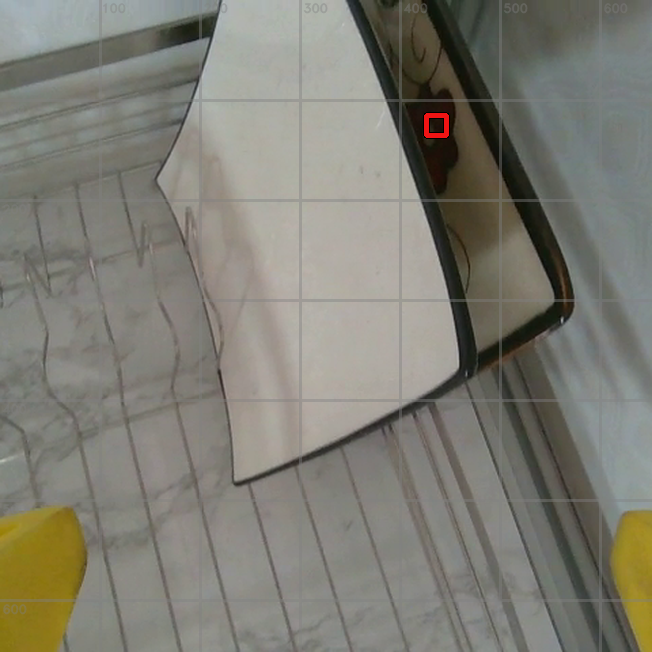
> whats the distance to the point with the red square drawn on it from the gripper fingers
5.7 inches
